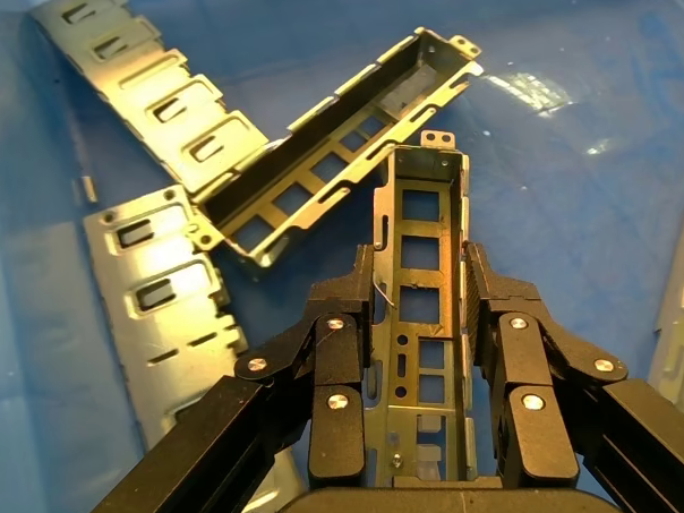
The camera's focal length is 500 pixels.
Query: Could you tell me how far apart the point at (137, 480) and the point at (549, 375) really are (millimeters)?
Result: 71mm.
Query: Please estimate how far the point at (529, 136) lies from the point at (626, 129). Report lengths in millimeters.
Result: 57mm.
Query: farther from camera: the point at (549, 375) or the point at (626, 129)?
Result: The point at (626, 129).
